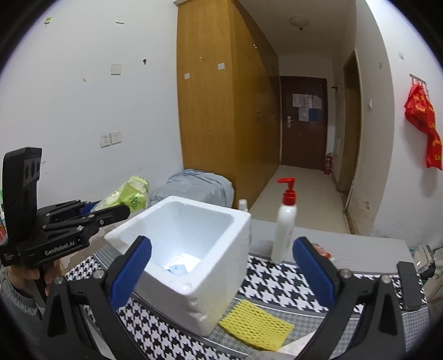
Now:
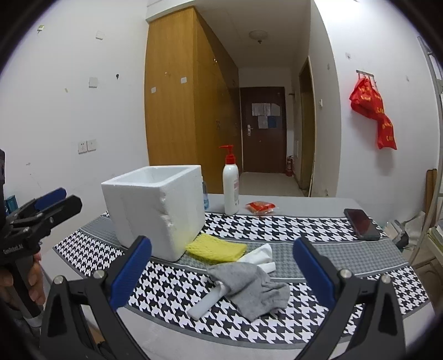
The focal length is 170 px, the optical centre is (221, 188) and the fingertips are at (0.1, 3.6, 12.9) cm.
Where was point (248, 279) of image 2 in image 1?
out of view
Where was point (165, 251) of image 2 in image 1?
[194, 330]
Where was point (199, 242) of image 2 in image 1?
[238, 316]
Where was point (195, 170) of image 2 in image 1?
[243, 227]
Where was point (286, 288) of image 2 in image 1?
out of view
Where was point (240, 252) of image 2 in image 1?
[284, 340]
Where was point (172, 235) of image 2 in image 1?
[203, 323]
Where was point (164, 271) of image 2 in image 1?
[191, 347]
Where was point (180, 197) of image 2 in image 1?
[220, 278]
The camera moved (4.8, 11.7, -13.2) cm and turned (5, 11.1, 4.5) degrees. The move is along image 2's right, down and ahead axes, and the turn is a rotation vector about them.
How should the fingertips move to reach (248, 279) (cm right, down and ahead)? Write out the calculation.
In image 1: out of view, so can't triangulate
Depth by eye ≈ 23.0 cm
Right of the camera ≈ 4.0 cm
Down from the camera ≈ 13.8 cm
From the fingertips = (right, down, depth) − fingertips = (4.0, 13.8, 23.0) − (0.1, 3.6, 12.9) = (3.9, 10.2, 10.1) cm
Between the fingers? no
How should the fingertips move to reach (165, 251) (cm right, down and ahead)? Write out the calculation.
In image 1: (194, 330)
Lens distortion: too large to triangulate
Depth by eye ≈ 29.2 cm
Right of the camera ≈ -10.5 cm
Down from the camera ≈ 11.8 cm
From the fingertips = (right, down, depth) − fingertips = (-10.5, 11.8, 29.2) − (0.1, 3.6, 12.9) = (-10.6, 8.2, 16.3) cm
Between the fingers? no
